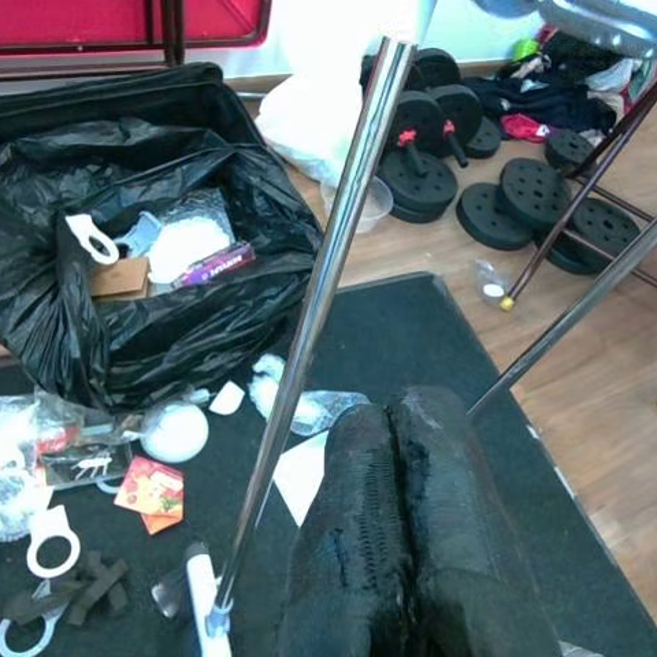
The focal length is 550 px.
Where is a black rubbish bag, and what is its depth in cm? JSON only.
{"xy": [117, 356], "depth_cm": 71.4}
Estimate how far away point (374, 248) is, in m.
1.16
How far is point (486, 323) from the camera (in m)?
1.14
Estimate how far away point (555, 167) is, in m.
1.52
